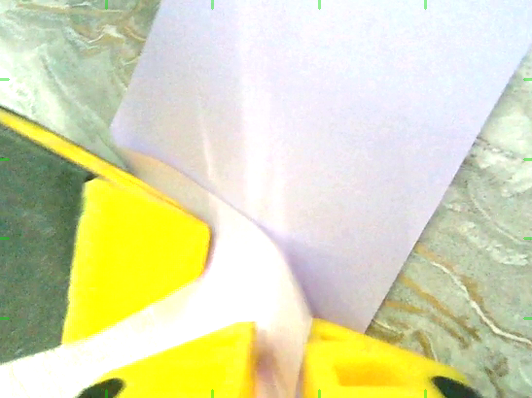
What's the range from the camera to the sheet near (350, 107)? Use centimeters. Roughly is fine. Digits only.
9
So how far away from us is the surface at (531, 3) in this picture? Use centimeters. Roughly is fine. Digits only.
7
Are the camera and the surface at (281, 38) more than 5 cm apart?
Yes.
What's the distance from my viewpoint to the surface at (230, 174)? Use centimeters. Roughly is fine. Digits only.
11
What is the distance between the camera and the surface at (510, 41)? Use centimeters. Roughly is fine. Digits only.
7
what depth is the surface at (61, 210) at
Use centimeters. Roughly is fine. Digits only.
8
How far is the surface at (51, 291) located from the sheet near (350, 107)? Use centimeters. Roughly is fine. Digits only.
8
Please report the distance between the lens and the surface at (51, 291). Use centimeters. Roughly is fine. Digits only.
8
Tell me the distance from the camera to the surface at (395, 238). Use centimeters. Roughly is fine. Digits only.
9
